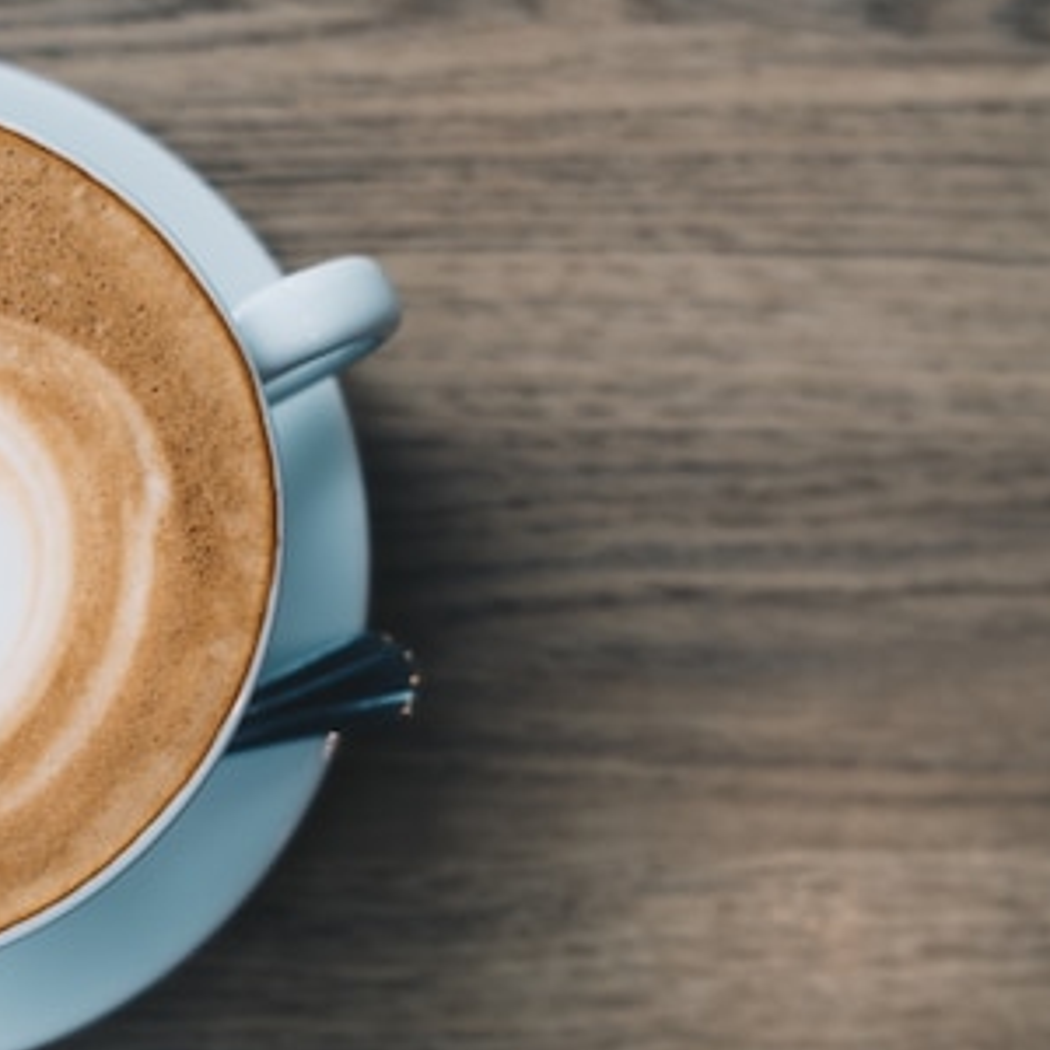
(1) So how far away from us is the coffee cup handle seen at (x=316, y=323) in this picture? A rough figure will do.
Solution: 363mm
